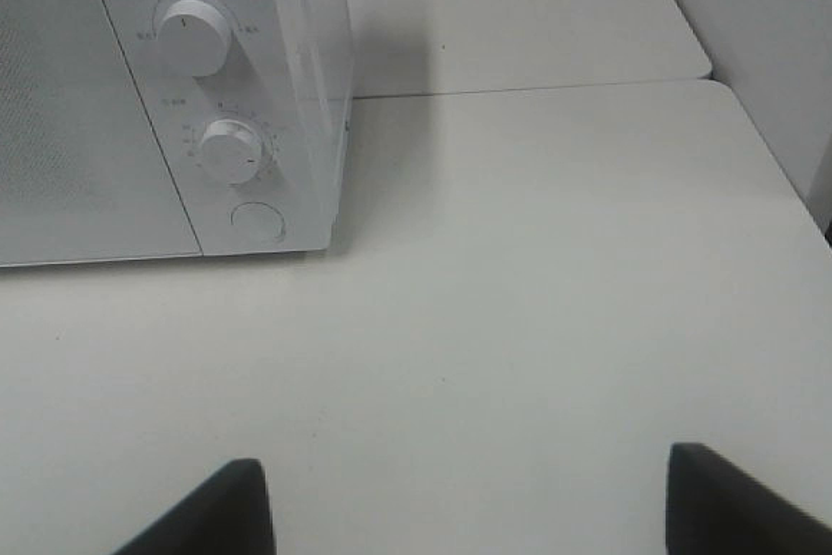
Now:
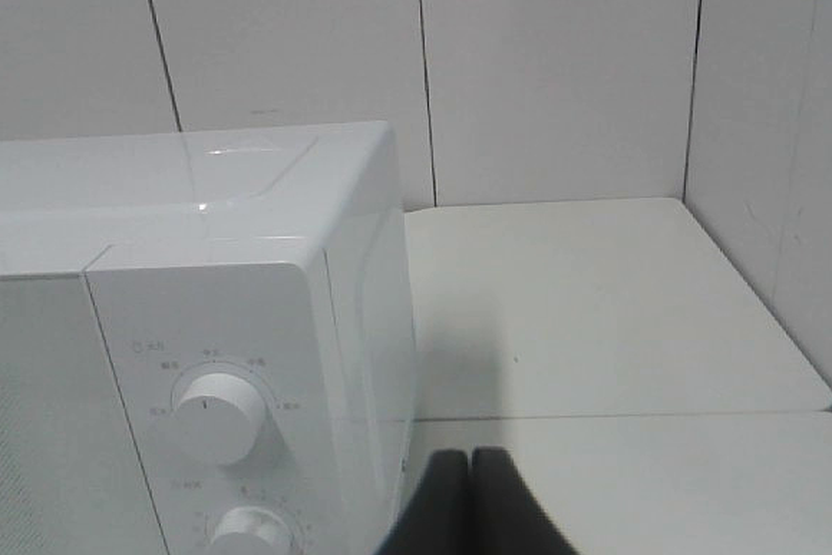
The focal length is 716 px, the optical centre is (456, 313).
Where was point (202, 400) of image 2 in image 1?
[181, 18]
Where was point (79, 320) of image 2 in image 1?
out of view
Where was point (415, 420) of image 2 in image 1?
[354, 98]
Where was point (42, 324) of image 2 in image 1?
out of view
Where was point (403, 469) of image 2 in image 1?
[347, 128]
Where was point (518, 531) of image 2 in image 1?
on the gripper
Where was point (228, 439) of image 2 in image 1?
[205, 53]
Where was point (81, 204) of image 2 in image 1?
out of view
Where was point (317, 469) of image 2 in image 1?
[277, 87]
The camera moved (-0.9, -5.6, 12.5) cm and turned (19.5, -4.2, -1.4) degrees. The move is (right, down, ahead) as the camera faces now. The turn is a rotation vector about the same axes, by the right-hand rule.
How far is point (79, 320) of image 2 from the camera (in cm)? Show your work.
Match in image 1: out of view, so can't triangulate
Estimated depth ≈ 29.6 cm
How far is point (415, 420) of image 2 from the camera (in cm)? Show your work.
Match in image 1: (354, 98)
Lens distortion: small
Without the rotation = (354, 98) rotated by (-19.5, 4.2, 1.4) degrees = (413, 347)
Shift in y = 347 - 420 = -73 px
Pixels from centre = 347 - 313 = 34 px
Depth = (focal length * move down - pixels from centre * move ahead) / shift = (716 * (-5.6) - 34 * 12.5) / (-73) = (-4009.6 - 425) / (-73) = -4434.6 / (-73) = 60.7 cm
